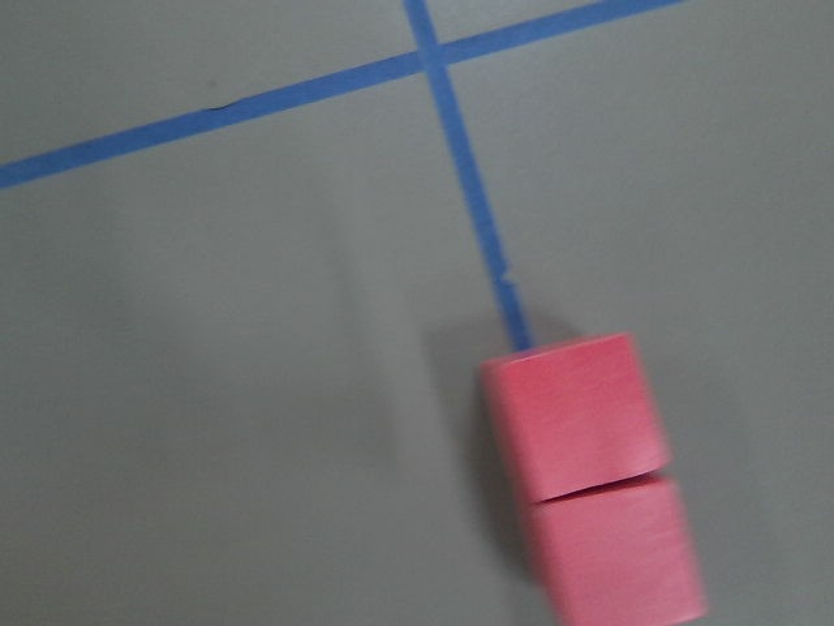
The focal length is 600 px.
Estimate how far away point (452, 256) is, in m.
0.267
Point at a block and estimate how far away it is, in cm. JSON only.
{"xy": [571, 404], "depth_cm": 21.9}
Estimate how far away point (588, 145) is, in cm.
27.0
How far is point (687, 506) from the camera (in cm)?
26.5
